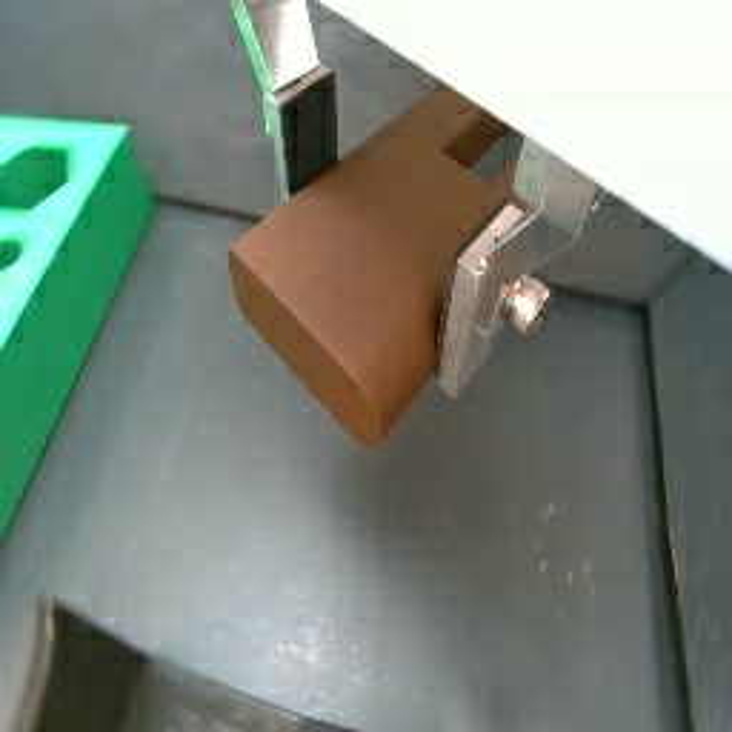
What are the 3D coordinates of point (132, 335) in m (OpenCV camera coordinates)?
(-0.141, -0.014, 0.278)

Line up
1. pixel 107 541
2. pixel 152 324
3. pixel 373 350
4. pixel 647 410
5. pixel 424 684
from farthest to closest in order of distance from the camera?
1. pixel 152 324
2. pixel 647 410
3. pixel 107 541
4. pixel 424 684
5. pixel 373 350

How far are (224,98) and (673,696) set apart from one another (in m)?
0.35

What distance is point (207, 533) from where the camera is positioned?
0.728ft

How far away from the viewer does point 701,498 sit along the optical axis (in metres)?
0.20

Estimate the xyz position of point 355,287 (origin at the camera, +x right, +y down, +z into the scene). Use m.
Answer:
(0.000, -0.017, 0.132)

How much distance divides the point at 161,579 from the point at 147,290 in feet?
0.48

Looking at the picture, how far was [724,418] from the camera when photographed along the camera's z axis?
0.21m

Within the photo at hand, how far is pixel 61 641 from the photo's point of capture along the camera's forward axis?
0.461 ft

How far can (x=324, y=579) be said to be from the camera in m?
0.21

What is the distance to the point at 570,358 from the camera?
0.26 meters

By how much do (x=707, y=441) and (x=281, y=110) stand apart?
21.9cm

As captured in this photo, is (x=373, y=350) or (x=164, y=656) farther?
(x=164, y=656)

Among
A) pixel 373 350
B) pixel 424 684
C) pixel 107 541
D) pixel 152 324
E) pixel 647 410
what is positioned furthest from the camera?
pixel 152 324

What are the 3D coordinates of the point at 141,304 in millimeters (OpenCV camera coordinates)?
(-141, -30, 289)

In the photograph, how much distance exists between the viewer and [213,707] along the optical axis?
182 millimetres

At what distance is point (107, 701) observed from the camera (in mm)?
167

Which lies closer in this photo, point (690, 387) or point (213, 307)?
point (690, 387)

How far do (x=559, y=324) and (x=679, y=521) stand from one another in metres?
0.10

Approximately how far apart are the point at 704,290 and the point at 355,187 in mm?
209

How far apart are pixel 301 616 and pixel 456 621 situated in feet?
0.23

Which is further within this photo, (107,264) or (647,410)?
(107,264)

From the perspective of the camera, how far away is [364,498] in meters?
0.23
